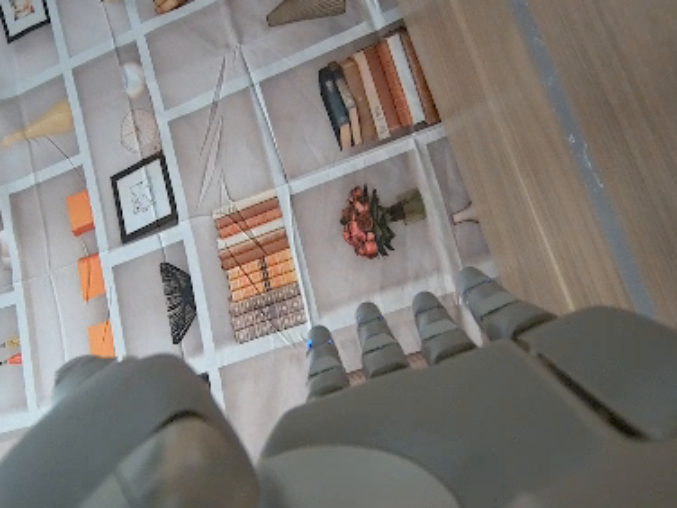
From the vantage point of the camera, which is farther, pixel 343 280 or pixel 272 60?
pixel 272 60

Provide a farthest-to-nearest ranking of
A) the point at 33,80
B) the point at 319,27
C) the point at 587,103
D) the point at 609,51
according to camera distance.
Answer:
the point at 33,80, the point at 319,27, the point at 587,103, the point at 609,51

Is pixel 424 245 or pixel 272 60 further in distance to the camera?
pixel 272 60

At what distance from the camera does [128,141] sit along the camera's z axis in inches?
24.52

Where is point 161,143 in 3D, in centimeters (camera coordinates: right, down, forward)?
(-27.7, -15.7, 61.4)

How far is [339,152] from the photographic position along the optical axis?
0.572 metres

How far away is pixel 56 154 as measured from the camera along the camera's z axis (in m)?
0.638

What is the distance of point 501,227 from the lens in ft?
1.481

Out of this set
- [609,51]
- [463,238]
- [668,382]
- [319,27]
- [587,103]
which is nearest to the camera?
[668,382]

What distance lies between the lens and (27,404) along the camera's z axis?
0.578 meters

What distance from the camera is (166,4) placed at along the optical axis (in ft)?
2.134

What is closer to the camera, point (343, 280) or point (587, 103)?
point (587, 103)

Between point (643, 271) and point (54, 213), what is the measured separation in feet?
2.431

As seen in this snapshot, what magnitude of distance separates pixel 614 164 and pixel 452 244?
298mm

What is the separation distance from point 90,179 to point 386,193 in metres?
0.465

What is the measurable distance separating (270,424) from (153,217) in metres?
0.331

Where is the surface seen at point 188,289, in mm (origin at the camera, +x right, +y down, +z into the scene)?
(-221, 48, 572)

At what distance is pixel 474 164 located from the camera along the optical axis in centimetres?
47.3

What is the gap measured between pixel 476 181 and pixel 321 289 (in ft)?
0.757

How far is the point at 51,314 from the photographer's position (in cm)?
59.6

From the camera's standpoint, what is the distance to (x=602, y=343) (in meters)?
0.071

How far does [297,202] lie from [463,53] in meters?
0.270

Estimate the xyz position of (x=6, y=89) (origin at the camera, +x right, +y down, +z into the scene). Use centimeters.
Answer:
(-57.6, -26.1, 67.3)
